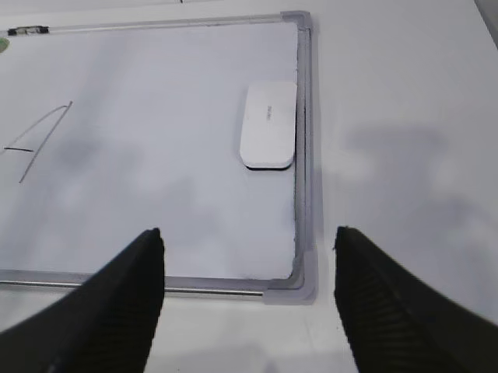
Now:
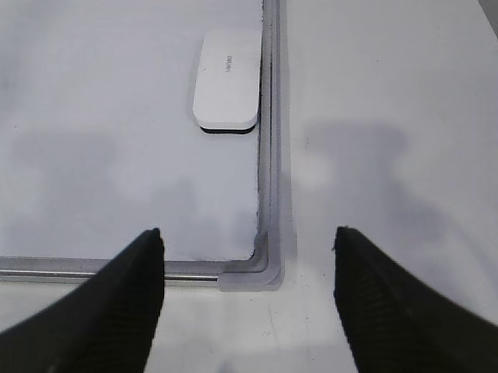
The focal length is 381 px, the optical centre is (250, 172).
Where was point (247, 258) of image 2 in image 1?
[287, 277]
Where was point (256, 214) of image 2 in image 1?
[293, 240]
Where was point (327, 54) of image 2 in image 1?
[354, 97]
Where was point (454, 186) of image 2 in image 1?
[468, 216]
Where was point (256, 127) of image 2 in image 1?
[292, 165]
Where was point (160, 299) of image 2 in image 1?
on the gripper
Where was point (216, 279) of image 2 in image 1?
[261, 294]
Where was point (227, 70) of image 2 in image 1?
[268, 118]
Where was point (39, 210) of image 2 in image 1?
[119, 236]
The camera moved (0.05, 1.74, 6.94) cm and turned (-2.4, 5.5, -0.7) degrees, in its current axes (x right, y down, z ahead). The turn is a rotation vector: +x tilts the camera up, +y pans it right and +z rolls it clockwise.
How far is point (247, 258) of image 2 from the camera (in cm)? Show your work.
Same point in image 1: (287, 277)
Lens distortion: small
Without the rotation = (287, 277) rotated by (2.4, -5.5, 0.7) degrees = (249, 260)
Disparity in x = 249 - 247 = 2 px, too small to triangulate
Depth ≈ 29.9 cm
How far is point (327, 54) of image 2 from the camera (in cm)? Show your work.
Same point in image 1: (354, 97)
Lens distortion: small
Without the rotation = (354, 97) rotated by (2.4, -5.5, 0.7) degrees = (317, 83)
Disparity in y = 83 - 54 = 29 px
Pixels from centre = 83 - 172 = -89 px
Depth = (focal length * move down - pixels from centre * move ahead) / disparity = (381 * 1.74 - (-89) * 6.94) / 29 = (662.94 - (-617.66)) / 29 = 1280.6 / 29 = 44.2 cm
